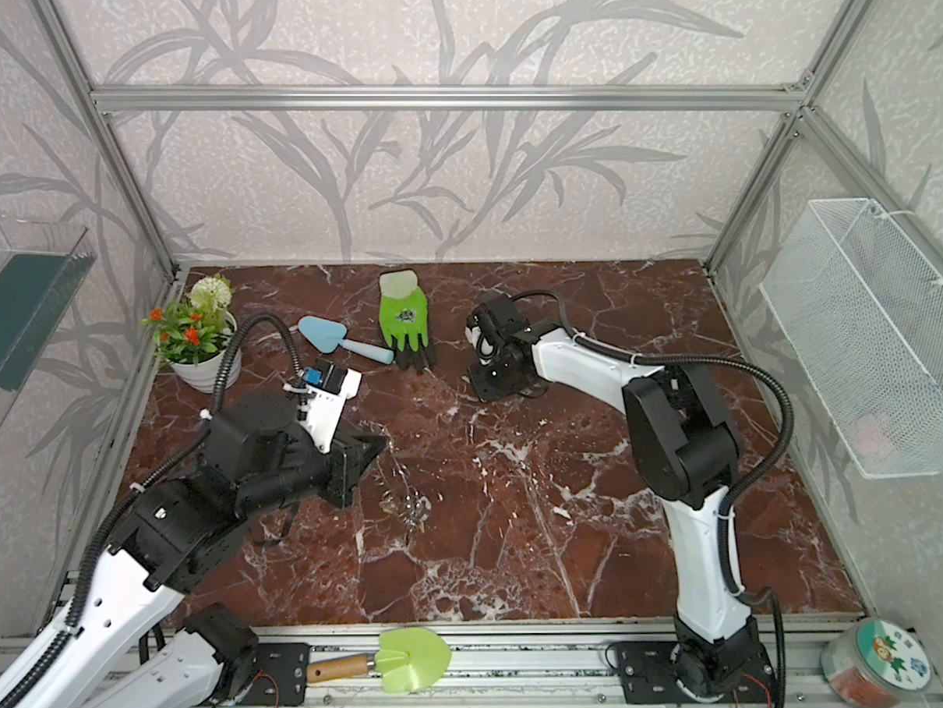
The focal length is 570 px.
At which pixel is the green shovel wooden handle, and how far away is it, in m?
(414, 661), 0.757 m
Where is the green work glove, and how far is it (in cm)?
(404, 307), 114.6 cm
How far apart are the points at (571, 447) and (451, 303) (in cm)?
37.1
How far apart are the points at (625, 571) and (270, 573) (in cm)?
51.8
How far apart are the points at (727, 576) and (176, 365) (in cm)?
81.8
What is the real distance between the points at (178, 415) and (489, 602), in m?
0.599
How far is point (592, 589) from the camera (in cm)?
82.1
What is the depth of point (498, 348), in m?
0.800
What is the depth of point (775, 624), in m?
0.751
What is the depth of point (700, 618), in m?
0.642
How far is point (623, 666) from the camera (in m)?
0.751
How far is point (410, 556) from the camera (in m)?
0.853
